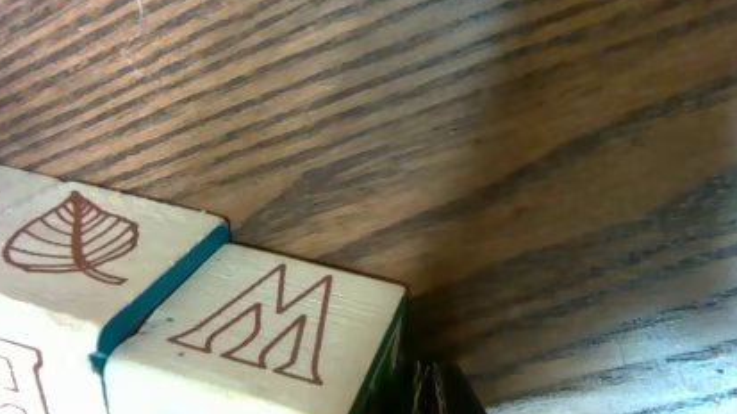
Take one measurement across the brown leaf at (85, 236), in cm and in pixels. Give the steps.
Physical size ≈ 1.7 cm
Edge pixels: (21, 227), (136, 244)
Apparent size = √((136 - 21)² + (244 - 227)²) = 116 px
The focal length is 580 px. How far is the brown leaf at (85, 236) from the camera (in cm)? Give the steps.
Distance from the camera = focal length × physical size / apparent size = 580 × 1.7 / 116 = 8.5 cm
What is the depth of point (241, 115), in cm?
8.4
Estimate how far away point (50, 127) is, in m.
0.093
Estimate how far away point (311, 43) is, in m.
0.077
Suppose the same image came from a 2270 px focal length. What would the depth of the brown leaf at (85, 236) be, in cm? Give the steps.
Distance from the camera = focal length × physical size / apparent size = 2270 × 1.7 / 116 = 33.3 cm
